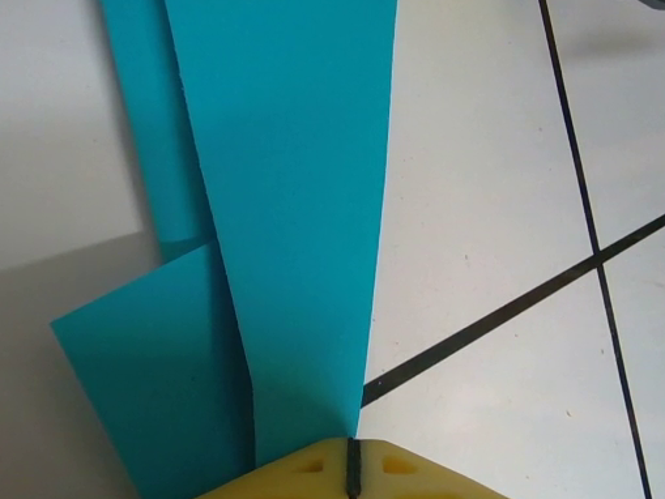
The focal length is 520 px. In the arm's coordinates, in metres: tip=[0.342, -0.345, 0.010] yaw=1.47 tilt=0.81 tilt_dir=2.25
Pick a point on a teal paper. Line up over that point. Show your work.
Teal paper: pixel (285, 43)
Where the gripper would land: (339, 461)
Offset right in the image ~ -0.017 m
Offset up in the image ~ 0.072 m
Image right, in the arm's axes = (cos(yaw), sin(yaw)) = (cos(1.47), sin(1.47)) = (0.101, 0.995)
Image up, in the arm's axes = (-sin(yaw), cos(yaw)) = (-0.995, 0.101)
Move = offset right * image right + offset up * image up = -0.017 * (0.101, 0.995) + 0.072 * (-0.995, 0.101) = (-0.073, -0.010) m
New position = tip + move = (0.342, -0.345) + (-0.073, -0.010) = (0.269, -0.355) m
Distance to move = sqrt((-0.073)**2 + (-0.010)**2) = 0.074 m
Lined up to begin with (within 0.02 m)? 0.074 >= 0.02, so no
